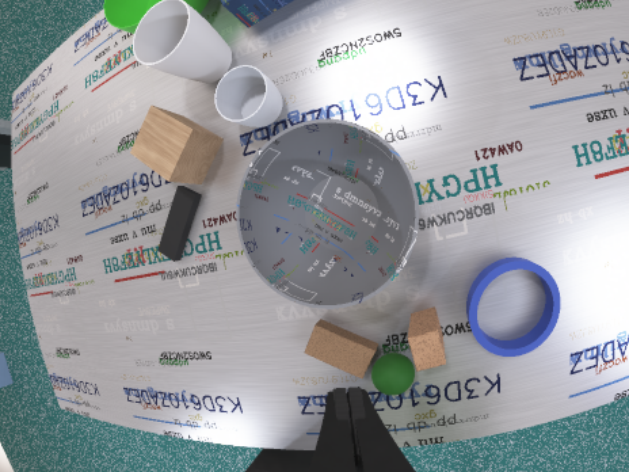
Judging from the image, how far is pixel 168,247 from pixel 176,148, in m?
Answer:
0.129
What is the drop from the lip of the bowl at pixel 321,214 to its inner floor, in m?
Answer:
0.069
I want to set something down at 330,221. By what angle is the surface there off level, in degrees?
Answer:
0
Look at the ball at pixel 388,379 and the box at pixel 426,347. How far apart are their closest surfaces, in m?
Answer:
0.014
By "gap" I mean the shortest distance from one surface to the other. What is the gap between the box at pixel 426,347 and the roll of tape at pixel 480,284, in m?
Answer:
0.028
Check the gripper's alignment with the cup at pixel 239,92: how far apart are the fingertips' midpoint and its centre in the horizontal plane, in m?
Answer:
0.232
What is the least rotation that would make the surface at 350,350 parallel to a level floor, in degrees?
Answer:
1
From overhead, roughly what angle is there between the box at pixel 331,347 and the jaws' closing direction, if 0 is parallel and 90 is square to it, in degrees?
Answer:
21
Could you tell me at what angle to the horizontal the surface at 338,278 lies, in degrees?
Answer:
58
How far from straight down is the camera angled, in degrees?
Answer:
18
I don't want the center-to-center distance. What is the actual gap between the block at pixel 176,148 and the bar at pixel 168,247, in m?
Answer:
0.011
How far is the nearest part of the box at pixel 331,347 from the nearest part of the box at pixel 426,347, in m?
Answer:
0.040
